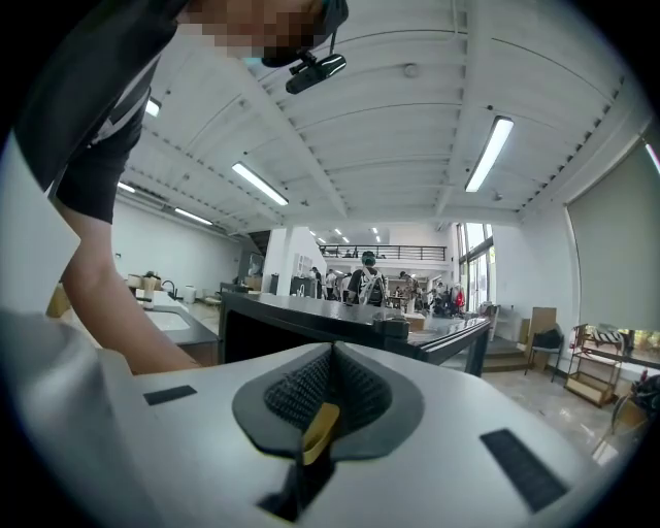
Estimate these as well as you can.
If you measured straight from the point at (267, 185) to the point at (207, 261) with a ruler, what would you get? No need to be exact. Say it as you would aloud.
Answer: Fourteen feet.
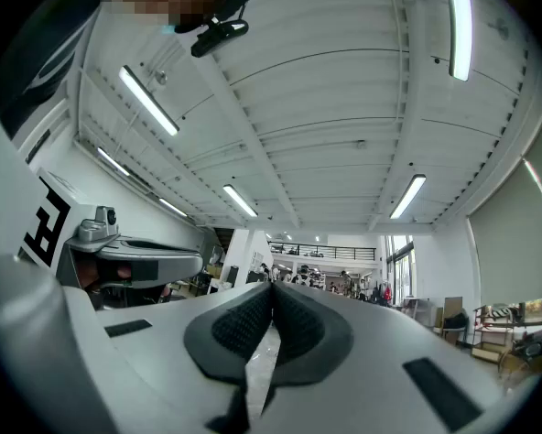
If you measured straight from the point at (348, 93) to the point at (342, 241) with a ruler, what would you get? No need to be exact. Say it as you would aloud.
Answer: Twenty-one feet.
